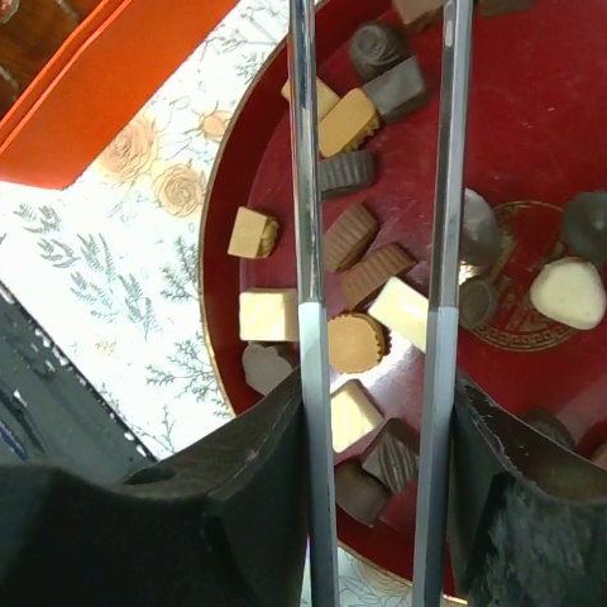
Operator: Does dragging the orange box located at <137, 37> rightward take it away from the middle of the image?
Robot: No.
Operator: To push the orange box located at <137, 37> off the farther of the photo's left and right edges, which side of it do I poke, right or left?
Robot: Left.
